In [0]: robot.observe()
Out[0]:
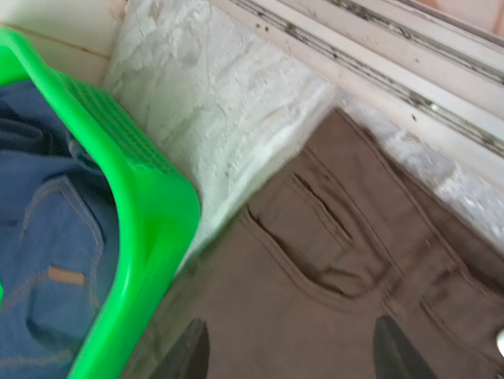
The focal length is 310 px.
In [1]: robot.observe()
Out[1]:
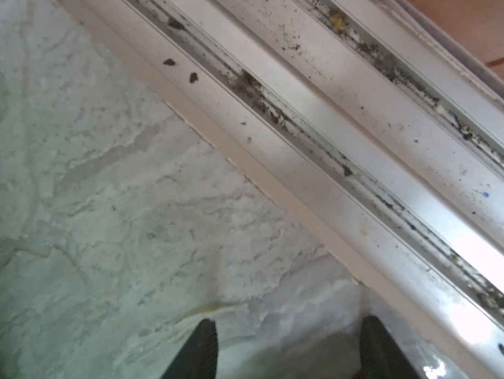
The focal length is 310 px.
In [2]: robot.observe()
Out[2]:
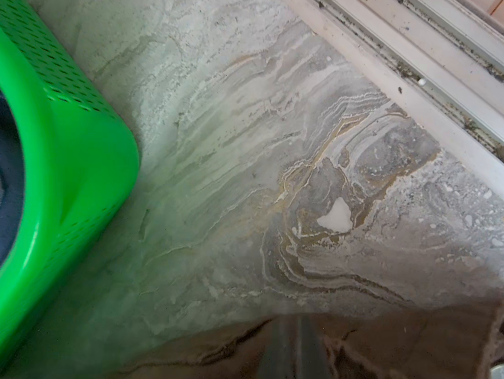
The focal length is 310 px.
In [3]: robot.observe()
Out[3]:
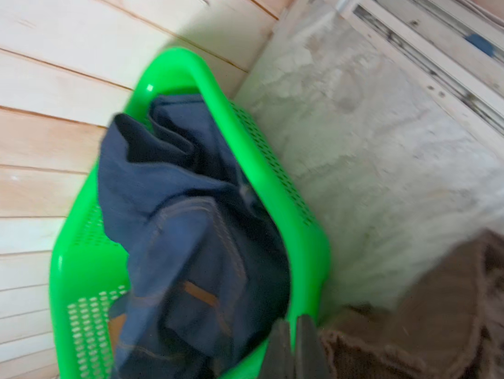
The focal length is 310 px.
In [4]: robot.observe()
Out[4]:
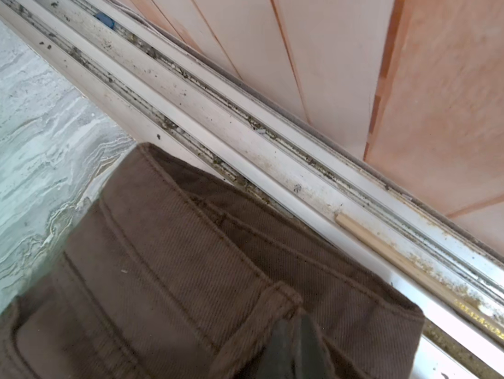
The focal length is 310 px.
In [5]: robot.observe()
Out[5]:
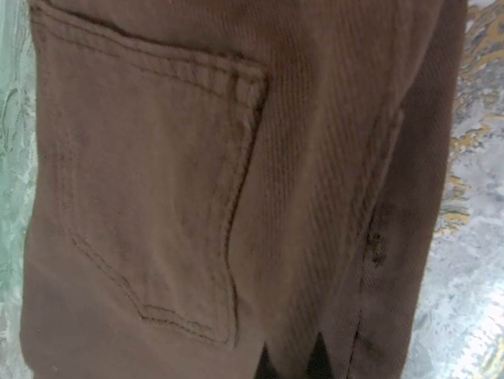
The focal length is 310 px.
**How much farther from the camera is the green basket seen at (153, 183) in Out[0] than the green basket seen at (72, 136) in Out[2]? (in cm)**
6.0

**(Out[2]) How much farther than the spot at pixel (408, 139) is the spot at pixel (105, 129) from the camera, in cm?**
4.5

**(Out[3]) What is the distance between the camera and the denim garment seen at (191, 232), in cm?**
27.9

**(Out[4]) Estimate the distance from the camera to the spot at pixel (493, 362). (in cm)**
15.8

